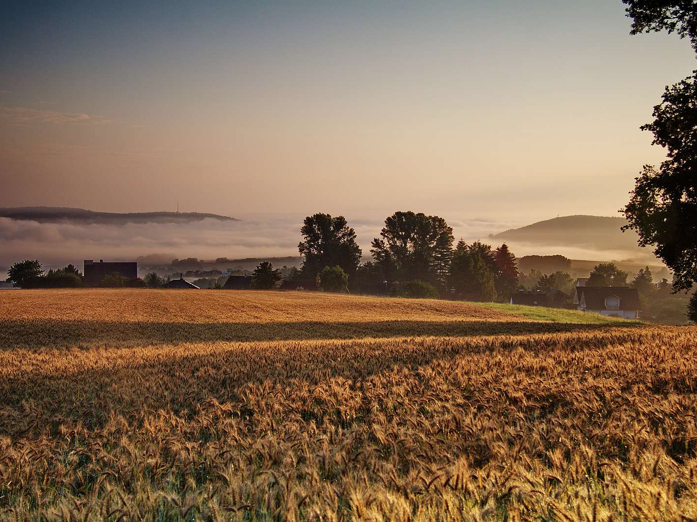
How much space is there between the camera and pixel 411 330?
903 inches

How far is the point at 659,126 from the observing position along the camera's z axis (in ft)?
70.1

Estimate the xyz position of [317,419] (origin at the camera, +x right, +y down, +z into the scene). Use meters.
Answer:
(-0.31, 1.58, 4.60)

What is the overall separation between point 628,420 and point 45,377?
8.14 meters

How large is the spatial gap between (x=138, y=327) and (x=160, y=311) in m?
12.7

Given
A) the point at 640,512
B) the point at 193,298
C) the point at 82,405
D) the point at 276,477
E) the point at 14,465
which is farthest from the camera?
the point at 193,298

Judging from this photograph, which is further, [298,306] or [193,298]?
[193,298]

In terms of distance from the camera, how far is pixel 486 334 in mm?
20614

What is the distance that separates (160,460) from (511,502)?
2.38 metres

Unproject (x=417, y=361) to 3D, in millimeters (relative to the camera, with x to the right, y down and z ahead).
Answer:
(1171, 1702, 7866)

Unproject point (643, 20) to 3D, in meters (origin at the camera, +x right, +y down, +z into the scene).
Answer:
(12.23, -10.00, 19.31)

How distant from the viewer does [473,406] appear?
4.58 meters

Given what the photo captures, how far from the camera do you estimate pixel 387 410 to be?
4737mm

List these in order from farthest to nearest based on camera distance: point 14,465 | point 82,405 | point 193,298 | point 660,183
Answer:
point 193,298
point 660,183
point 82,405
point 14,465

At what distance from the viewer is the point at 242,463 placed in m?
3.17

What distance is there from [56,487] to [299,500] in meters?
1.86

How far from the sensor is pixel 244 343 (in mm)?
13974

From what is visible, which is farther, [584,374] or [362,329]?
[362,329]

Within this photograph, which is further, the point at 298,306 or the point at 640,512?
the point at 298,306

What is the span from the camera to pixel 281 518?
234 cm

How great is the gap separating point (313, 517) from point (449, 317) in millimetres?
37478

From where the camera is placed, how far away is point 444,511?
7.77ft

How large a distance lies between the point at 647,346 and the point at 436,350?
4413mm
